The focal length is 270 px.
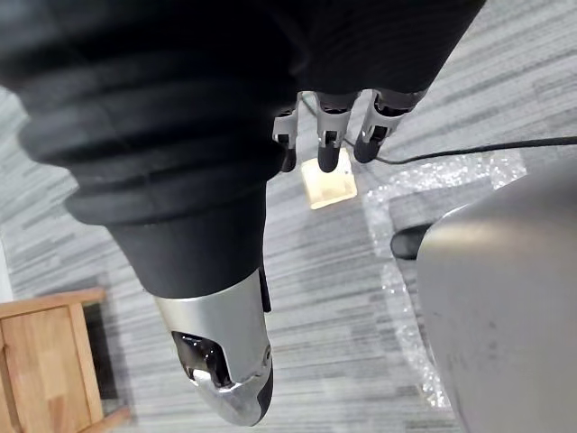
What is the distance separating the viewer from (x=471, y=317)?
5.73 inches

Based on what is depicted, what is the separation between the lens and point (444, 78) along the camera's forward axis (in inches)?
22.37

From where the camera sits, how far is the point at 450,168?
555mm

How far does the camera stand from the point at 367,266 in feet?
1.95

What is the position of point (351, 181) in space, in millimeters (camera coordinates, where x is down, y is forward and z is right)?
(-102, 613, 158)

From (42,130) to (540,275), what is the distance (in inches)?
6.07

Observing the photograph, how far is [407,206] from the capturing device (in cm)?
57.3

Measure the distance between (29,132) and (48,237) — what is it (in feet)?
4.24

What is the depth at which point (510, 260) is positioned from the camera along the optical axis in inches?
4.63

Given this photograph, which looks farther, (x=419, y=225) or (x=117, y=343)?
(x=117, y=343)

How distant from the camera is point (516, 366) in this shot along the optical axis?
0.12 m

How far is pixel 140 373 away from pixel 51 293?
51.2 cm

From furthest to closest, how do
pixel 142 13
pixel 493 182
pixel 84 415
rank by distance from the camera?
pixel 84 415, pixel 493 182, pixel 142 13

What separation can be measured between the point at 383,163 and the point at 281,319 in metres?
0.43

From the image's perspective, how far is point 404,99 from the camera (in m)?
0.10

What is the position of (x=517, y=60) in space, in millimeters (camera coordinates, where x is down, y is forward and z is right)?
(-331, 529, 472)

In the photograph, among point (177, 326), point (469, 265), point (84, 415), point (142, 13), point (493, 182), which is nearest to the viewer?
point (142, 13)

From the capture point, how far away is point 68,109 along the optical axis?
0.04 meters

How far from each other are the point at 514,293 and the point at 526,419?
0.170 feet

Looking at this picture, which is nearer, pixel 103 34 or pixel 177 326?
pixel 103 34

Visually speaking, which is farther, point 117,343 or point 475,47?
point 117,343

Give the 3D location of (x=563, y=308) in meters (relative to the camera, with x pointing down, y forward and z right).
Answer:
(0.029, 0.094, 0.100)

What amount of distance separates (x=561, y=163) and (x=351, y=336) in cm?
57.9
